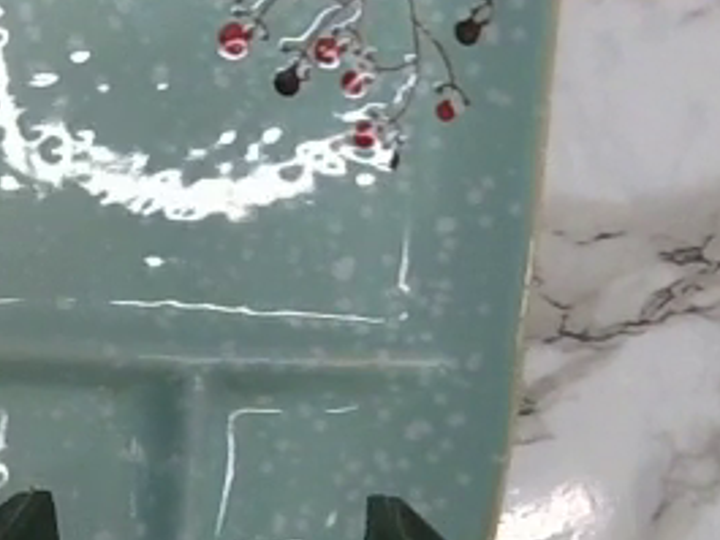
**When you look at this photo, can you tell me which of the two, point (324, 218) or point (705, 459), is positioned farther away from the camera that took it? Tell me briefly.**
My answer is point (705, 459).

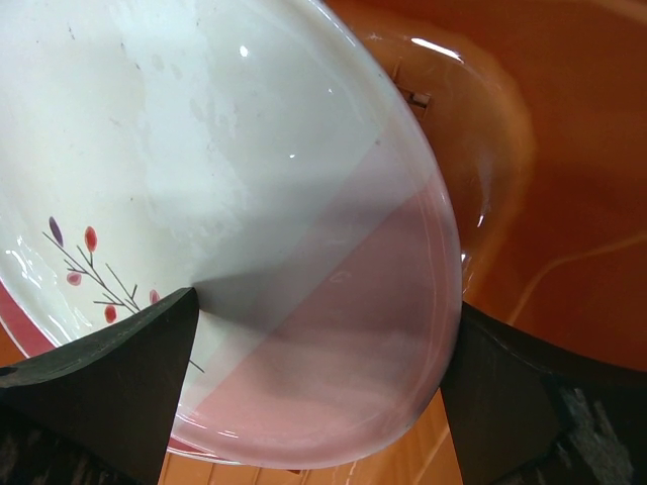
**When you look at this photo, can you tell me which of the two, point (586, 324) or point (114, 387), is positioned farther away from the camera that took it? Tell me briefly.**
My answer is point (586, 324).

